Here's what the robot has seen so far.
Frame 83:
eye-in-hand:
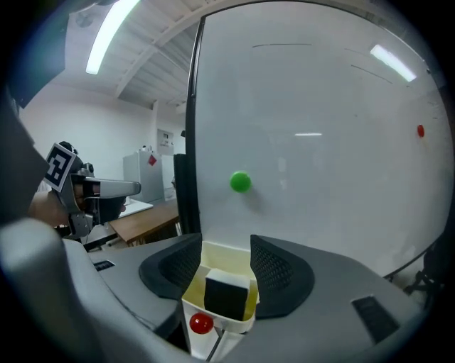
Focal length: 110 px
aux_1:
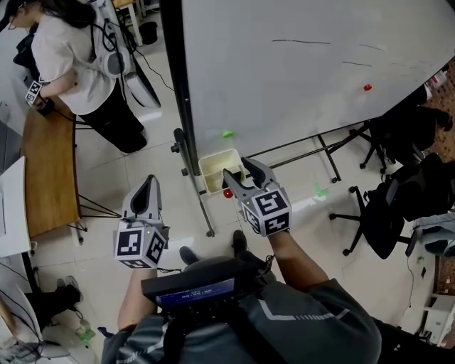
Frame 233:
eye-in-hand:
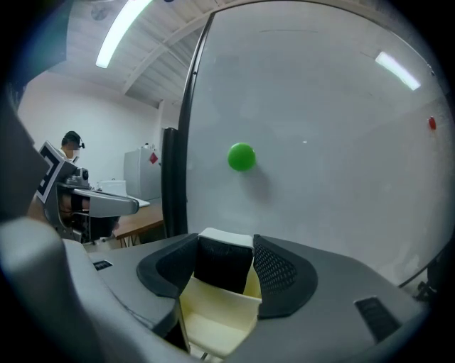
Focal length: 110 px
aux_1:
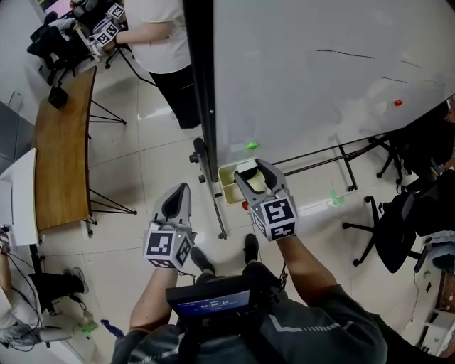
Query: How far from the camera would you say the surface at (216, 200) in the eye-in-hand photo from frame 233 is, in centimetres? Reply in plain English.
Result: The range from the camera to the surface at (216, 200) in the eye-in-hand photo from frame 233 is 12.9 cm.
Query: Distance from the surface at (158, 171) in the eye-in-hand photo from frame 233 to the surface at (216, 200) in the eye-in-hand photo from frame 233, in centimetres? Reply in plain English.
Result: As the crow flies, the surface at (216, 200) in the eye-in-hand photo from frame 233 to the surface at (158, 171) in the eye-in-hand photo from frame 233 is 239.2 cm.
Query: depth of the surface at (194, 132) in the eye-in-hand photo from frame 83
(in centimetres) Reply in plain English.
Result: The camera is separated from the surface at (194, 132) in the eye-in-hand photo from frame 83 by 18.1 cm.
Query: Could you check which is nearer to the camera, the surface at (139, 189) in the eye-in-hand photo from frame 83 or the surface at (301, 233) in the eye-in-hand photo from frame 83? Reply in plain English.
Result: The surface at (139, 189) in the eye-in-hand photo from frame 83 and the surface at (301, 233) in the eye-in-hand photo from frame 83 differ in depth, and the closer of them is the surface at (301, 233) in the eye-in-hand photo from frame 83.
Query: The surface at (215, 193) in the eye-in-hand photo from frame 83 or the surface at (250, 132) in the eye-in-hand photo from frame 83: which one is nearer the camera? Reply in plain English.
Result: Between the surface at (250, 132) in the eye-in-hand photo from frame 83 and the surface at (215, 193) in the eye-in-hand photo from frame 83, the nearer to the camera turns out to be the surface at (250, 132) in the eye-in-hand photo from frame 83.
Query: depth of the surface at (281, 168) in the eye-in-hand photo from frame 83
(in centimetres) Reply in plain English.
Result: The surface at (281, 168) in the eye-in-hand photo from frame 83 has a depth from the camera of 14.0 cm.
